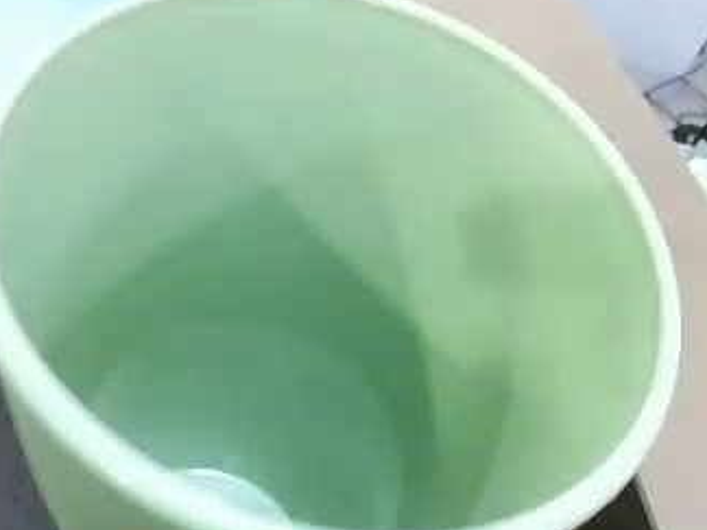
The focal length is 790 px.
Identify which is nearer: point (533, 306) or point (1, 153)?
point (1, 153)

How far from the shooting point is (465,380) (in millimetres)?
135

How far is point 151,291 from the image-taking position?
0.141 meters

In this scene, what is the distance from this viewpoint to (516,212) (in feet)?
0.407

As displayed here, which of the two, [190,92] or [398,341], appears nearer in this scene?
[190,92]

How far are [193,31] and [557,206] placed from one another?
0.060 m

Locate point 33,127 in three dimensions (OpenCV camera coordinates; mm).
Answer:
(-40, -18, 93)

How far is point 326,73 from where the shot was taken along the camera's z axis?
0.125 m

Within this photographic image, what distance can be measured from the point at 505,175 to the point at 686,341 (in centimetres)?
25.3

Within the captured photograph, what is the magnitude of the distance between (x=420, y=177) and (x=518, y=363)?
35 mm

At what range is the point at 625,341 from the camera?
0.098m

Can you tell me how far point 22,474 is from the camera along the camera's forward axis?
0.215 m

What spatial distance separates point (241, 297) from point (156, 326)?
17 millimetres

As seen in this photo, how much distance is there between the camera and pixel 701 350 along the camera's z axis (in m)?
0.337

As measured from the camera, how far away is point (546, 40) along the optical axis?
1.526 ft

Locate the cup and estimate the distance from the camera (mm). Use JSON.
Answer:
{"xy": [317, 310], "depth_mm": 151}

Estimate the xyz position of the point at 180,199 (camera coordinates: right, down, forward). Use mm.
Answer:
(-29, -11, 131)
